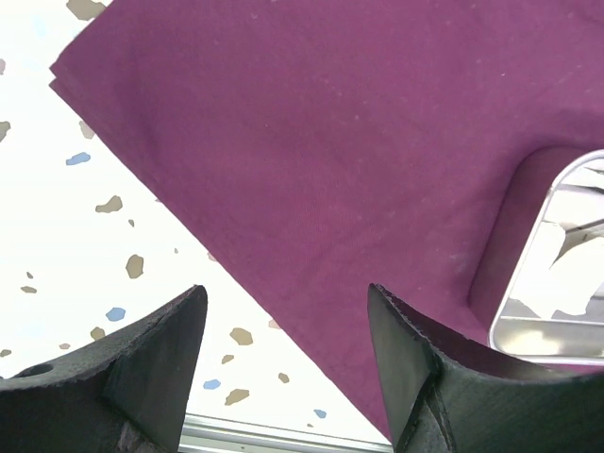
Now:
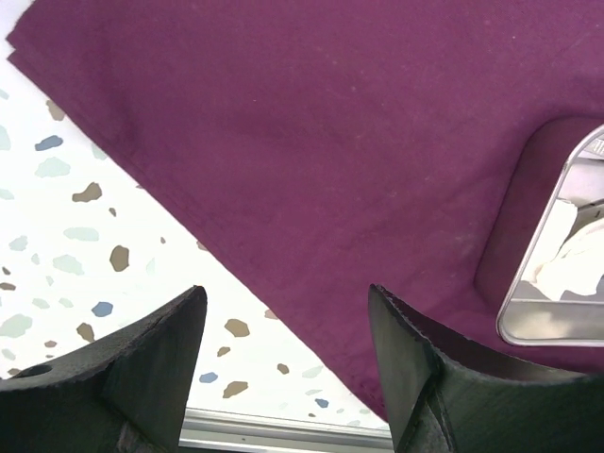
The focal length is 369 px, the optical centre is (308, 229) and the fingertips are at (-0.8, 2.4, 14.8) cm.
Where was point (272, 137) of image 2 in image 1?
[281, 159]
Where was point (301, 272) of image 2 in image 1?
[304, 284]
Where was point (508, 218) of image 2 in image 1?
[499, 239]
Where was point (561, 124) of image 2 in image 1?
[547, 153]
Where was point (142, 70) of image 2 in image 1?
[167, 96]
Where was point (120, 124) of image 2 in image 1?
[144, 143]
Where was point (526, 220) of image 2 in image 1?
[515, 241]
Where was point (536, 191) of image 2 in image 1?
[525, 214]
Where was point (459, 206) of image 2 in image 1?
[453, 226]
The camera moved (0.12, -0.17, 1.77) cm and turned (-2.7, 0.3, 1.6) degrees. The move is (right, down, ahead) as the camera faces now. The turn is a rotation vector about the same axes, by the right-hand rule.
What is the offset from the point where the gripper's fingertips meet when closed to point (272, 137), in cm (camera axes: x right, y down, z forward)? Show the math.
In image 1: (281, 159)
Lens distortion: small
Corrected for the turn = (281, 159) rotated by (2.7, -0.3, -1.6) degrees = (277, 142)
Shift in x = 277 - 272 = 5 px, too small to triangulate
Depth by eye ≈ 21.8 cm
Right of the camera = (x - centre x) · depth / focal length = (272 - 308) · 21.8 / 369 = -2.1 cm
Down from the camera = (y - centre y) · depth / focal length = (137 - 229) · 21.8 / 369 = -5.4 cm
From the fingertips = (right, down, depth) - fingertips = (-2.1, -5.4, 21.8) - (-0.8, 2.4, 14.8) = (-1.3, -7.8, 7.0) cm
Would the fingertips close on that exact spot? no
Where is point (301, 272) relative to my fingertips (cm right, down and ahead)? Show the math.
In image 1: (304, 284)
Lens distortion: small
Corrected for the turn = (304, 284) rotated by (2.7, -0.3, -1.6) degrees = (303, 266)
Shift in y = 266 - 272 = -6 px, too small to triangulate
Depth by eye ≈ 26.2 cm
Right of the camera = (x - centre x) · depth / focal length = (301 - 308) · 26.2 / 369 = -0.5 cm
Down from the camera = (y - centre y) · depth / focal length = (272 - 229) · 26.2 / 369 = 3.1 cm
From the fingertips = (right, down, depth) - fingertips = (-0.5, 3.1, 26.2) - (-0.8, 2.4, 14.8) = (0.3, 0.7, 11.4) cm
Would the fingertips close on that exact spot? no
